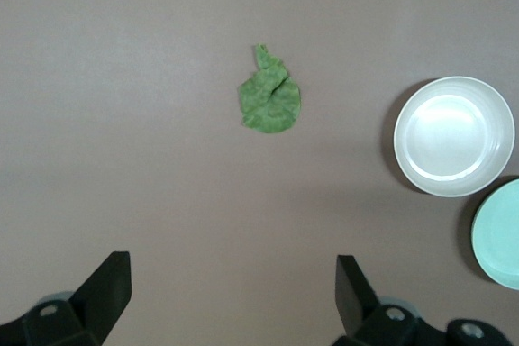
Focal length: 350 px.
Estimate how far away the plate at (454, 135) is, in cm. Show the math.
Actual size ≈ 19.7 cm
Opposite edges: (394, 136), (514, 136)
Size in pixels = 514 − 394 = 120 px
Distance = focal length × actual size / size in pixels = 350 × 19.7 / 120 = 57.5 cm
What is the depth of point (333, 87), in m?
0.58
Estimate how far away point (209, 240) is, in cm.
60.8
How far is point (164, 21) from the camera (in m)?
0.57
